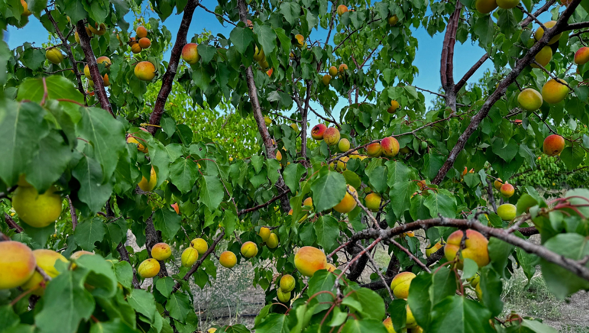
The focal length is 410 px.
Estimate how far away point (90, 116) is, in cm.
40.7
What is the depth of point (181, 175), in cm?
76.5
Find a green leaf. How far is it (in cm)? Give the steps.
Position in the image: (460, 316)
Endpoints: (431, 314), (490, 318)
Apparent size = sqrt((490 - 431)**2 + (318 - 314)**2) = 59 px
Real size ~ 5.6 cm
Distance = focal length * real size / apparent size = 410 * 5.6 / 59 = 38.9 cm
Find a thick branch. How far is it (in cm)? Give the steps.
Position in the image: (93, 68)
Endpoints: (77, 21), (114, 116)
Apparent size = sqrt((114 - 77)**2 + (116 - 21)**2) = 102 px
Real size ~ 25.7 cm
Distance = focal length * real size / apparent size = 410 * 25.7 / 102 = 103.3 cm
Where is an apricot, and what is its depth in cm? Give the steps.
Position in the image: (36, 205)
Endpoints: (12, 199), (61, 212)
Apparent size = sqrt((61 - 12)**2 + (212 - 199)**2) = 51 px
Real size ~ 5.2 cm
Distance = focal length * real size / apparent size = 410 * 5.2 / 51 = 41.8 cm
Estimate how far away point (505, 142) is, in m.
0.931
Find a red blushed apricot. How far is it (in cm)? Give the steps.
Position in the image: (469, 249)
Endpoints: (446, 244), (488, 251)
Apparent size = sqrt((488 - 446)**2 + (251 - 244)**2) = 43 px
Real size ~ 4.7 cm
Distance = focal length * real size / apparent size = 410 * 4.7 / 43 = 44.8 cm
